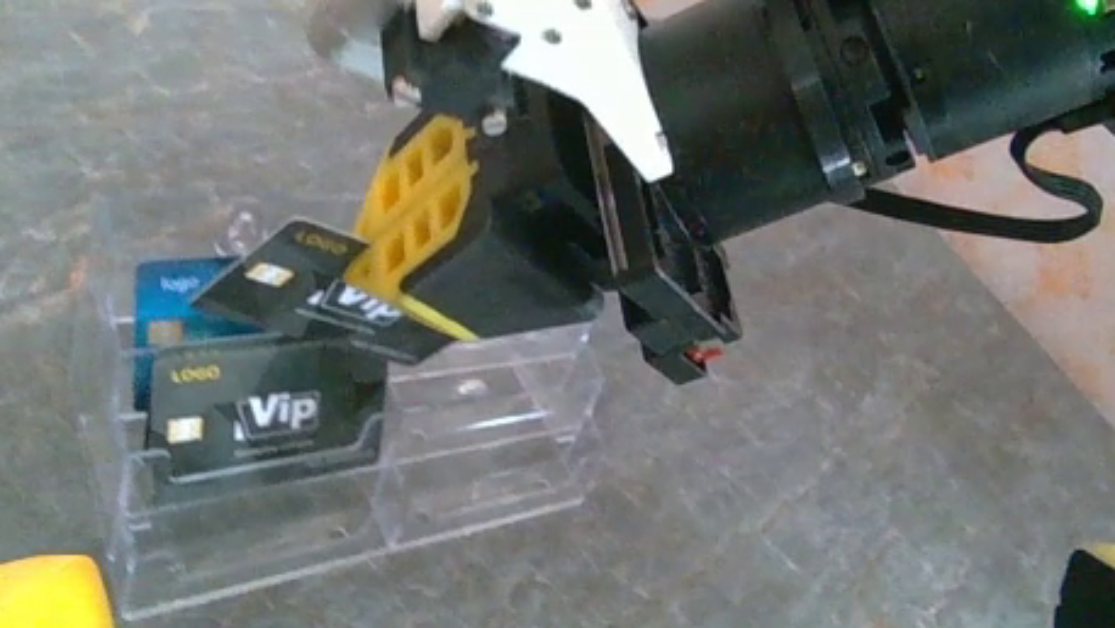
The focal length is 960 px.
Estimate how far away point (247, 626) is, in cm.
33.4
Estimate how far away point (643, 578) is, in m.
0.42
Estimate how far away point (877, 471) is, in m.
0.54
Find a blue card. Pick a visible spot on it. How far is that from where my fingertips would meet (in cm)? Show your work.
Where the fingertips would meet: pixel (579, 600), depth ≈ 9.4 cm
Blue card: pixel (166, 281), depth ≈ 31.6 cm
Forward = object depth - fingertip depth = 31.6 - 9.4 = 22.2 cm
Right of the fingertips ≈ -13.4 cm
Down from the fingertips ≈ -2.3 cm
Distance = √(forward² + right² + down²) = √(22.2² + (-13.4)² + (-2.3)²) = 26.0 cm
